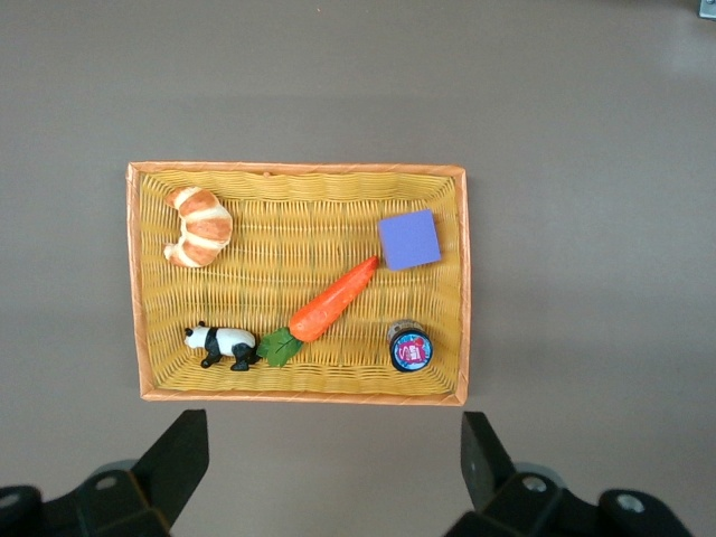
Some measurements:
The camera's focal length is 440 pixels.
The distance from the camera to the spot at pixel (429, 312) is 0.563 meters.
The spot at pixel (669, 340) sits 0.576 meters from the camera.
The camera's distance to the spot at pixel (60, 492) comes out to 0.591 meters.
